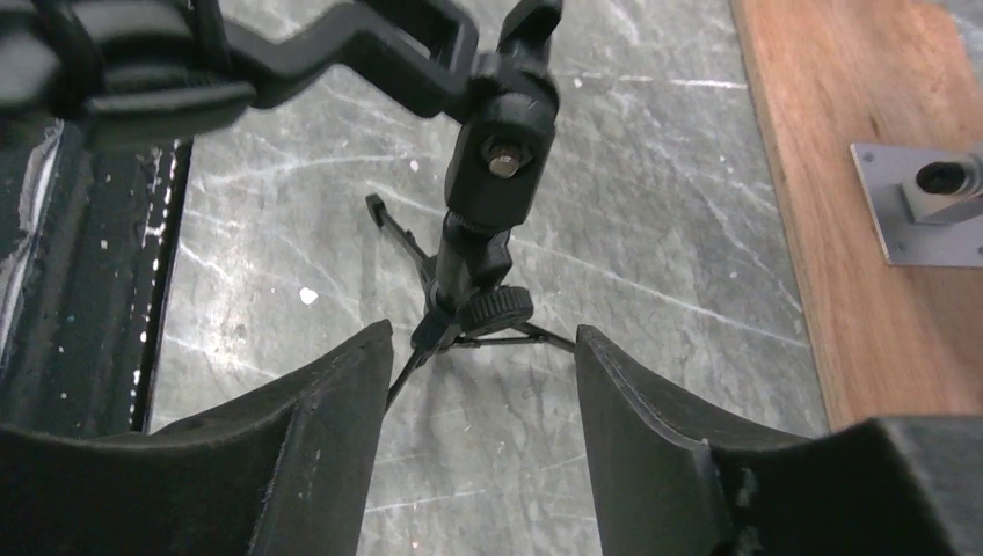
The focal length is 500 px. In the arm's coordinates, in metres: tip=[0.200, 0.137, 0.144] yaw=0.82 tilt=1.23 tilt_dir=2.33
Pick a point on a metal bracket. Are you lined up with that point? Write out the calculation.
Metal bracket: at (919, 243)
Spot straight below the gripper: (481, 338)
Gap right in the image ≈ 0.336 m
Gap up in the image ≈ 0.114 m
Image right, in the arm's axes = (cos(yaw), sin(yaw)) = (cos(0.82), sin(0.82)) = (0.682, 0.731)
Image up, in the arm's axes = (-sin(yaw), cos(yaw)) = (-0.731, 0.682)
Move = gap right × image right + gap up × image up = 0.336 × (0.682, 0.731) + 0.114 × (-0.731, 0.682) = (0.146, 0.323) m
Goal = tip + move = (0.200, 0.137) + (0.146, 0.323) = (0.346, 0.460) m
Distance to move = √(0.146² + 0.323²) = 0.354 m
Lined up (within 0.02 m)? 0.354 ≥ 0.02, so no
